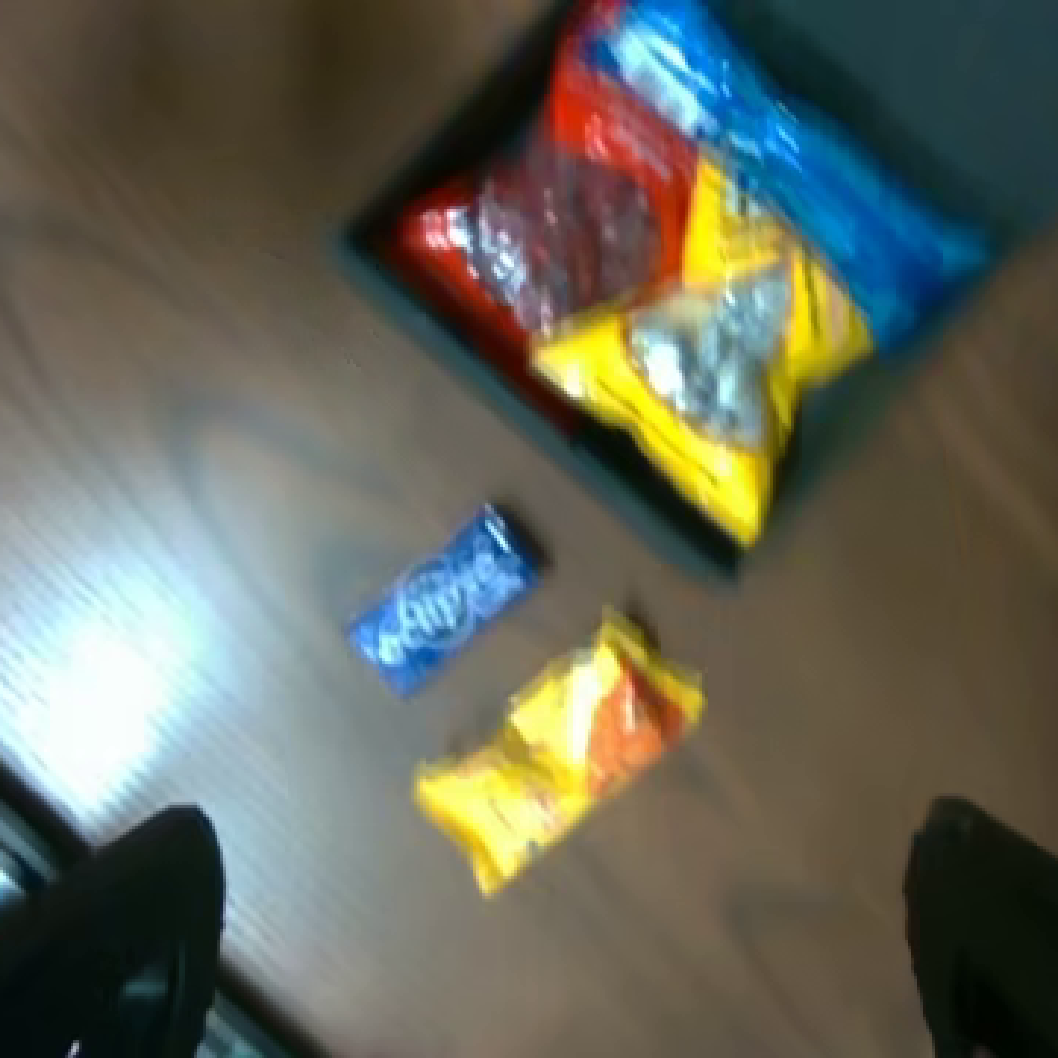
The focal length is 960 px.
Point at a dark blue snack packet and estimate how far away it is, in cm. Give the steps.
Pixel: (480, 574)
Endpoints: (375, 663), (518, 536)
Apparent size = sqrt((518 - 375)**2 + (663 - 536)**2) = 191 px
Real size ~ 7.9 cm
Depth = focal length * real size / apparent size = 960 * 7.9 / 191 = 39.7 cm
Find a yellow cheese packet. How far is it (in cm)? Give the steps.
Pixel: (609, 706)
Endpoints: (449, 837), (659, 662)
Apparent size = sqrt((659 - 449)**2 + (837 - 662)**2) = 273 px
Real size ~ 11.5 cm
Depth = focal length * real size / apparent size = 960 * 11.5 / 273 = 40.4 cm
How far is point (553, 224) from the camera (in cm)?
38.6
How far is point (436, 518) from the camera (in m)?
0.422
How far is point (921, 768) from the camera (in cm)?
43.6
